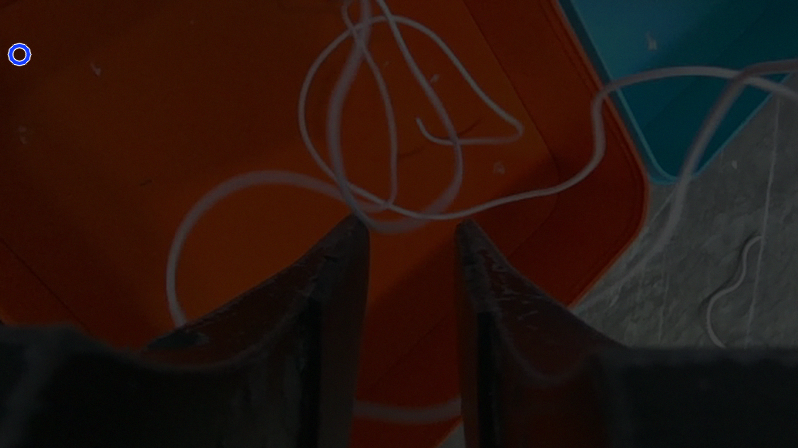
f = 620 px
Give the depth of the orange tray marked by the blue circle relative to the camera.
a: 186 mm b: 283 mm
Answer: a
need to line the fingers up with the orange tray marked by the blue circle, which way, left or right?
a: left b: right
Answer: a
